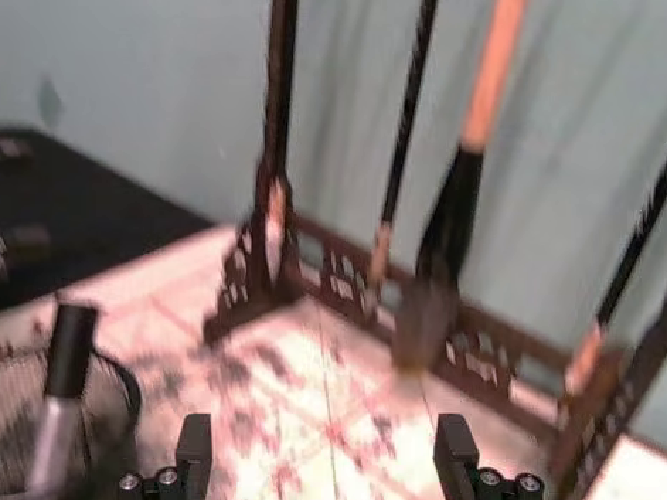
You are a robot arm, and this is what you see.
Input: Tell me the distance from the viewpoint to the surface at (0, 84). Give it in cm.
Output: 87
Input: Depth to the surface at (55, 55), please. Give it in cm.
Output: 74
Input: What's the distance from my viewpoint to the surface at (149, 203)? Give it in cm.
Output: 69
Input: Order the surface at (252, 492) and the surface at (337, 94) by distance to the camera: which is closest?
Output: surface at (252, 492)
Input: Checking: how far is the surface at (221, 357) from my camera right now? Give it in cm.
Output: 46
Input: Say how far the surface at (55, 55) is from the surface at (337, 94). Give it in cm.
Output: 49
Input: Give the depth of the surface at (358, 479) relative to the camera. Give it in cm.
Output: 37
